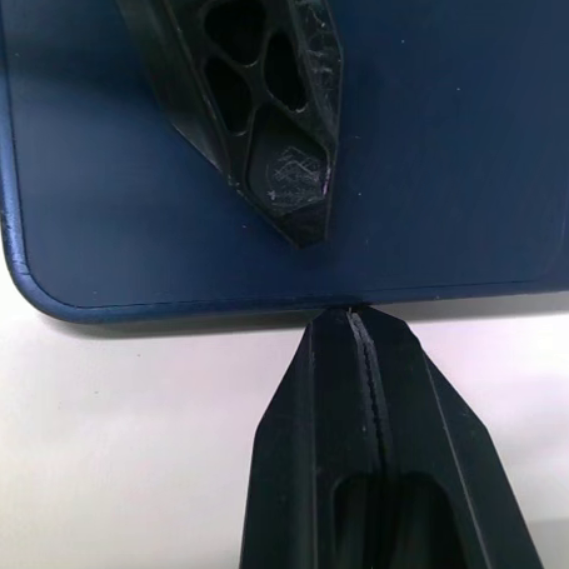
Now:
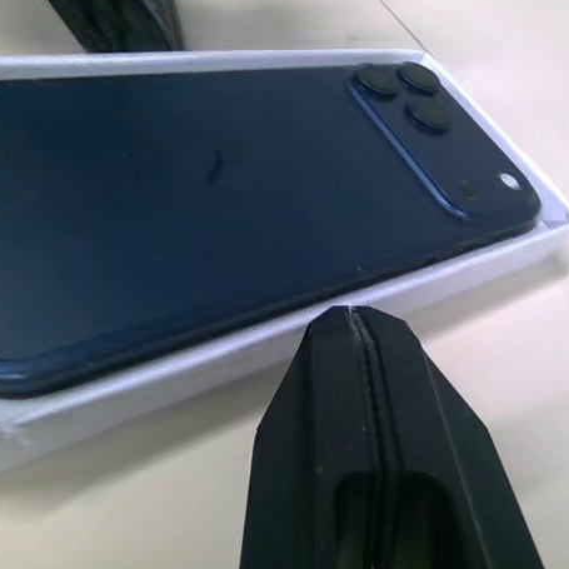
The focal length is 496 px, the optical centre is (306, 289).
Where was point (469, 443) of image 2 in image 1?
on the gripper
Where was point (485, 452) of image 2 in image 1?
on the gripper
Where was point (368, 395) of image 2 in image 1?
on the gripper
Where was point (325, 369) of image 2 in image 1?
on the gripper
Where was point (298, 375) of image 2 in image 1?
on the gripper
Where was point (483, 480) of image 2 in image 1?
on the gripper
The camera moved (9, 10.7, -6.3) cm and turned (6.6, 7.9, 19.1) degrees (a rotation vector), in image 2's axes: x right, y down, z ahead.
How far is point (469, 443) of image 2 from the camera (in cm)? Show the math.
Same point in image 1: it moves with the camera, so can't triangulate
Estimated depth ≈ 6.3 cm
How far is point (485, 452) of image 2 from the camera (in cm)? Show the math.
Same point in image 1: it moves with the camera, so can't triangulate
Estimated depth ≈ 6.3 cm
